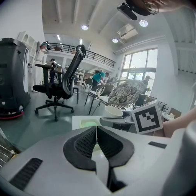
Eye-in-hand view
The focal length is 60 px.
(1) So which is further, point (x=137, y=90) or point (x=97, y=50)?
Solution: Point (x=97, y=50)
(2) i need the depth for point (x=66, y=50)
[m]
Solution: Approximately 3.83 meters
(3) From point (x=66, y=50), how far is point (x=102, y=51)? [m]
Solution: Approximately 3.52 meters
